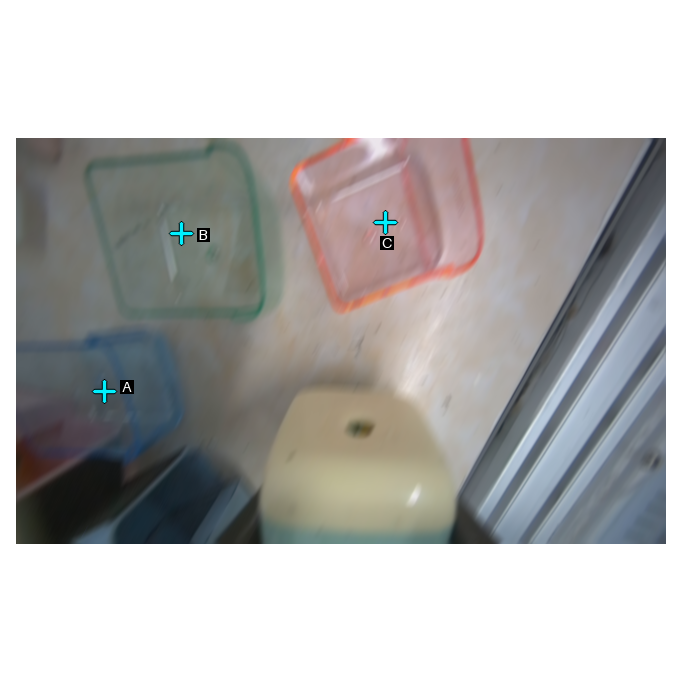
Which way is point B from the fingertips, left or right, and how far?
Left: 7.8 cm.

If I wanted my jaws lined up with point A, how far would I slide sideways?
Left: 13.1 cm.

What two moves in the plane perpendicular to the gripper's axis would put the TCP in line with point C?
Right: 1.7 cm and up: 9.1 cm.

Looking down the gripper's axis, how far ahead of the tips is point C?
About 5.8 cm.

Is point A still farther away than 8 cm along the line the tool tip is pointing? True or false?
False.

